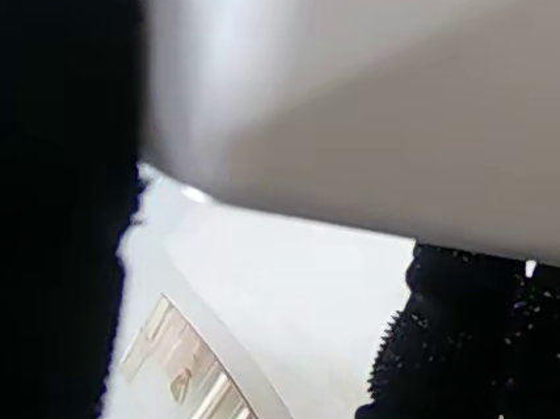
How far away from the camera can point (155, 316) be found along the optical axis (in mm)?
1032

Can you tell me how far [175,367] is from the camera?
3.124 ft

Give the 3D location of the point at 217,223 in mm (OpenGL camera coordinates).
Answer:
(-76, -19, -1022)

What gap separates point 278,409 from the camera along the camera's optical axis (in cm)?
78.4

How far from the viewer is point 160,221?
44.32 inches

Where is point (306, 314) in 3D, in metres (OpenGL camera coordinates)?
(0.032, -0.117, -0.820)

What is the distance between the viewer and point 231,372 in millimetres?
870

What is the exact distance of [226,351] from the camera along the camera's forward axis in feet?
2.927

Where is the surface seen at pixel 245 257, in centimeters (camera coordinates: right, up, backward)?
(-3.6, -6.0, -94.6)

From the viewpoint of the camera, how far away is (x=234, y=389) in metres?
0.852

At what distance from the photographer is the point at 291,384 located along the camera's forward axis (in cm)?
78.9

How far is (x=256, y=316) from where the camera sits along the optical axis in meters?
0.880
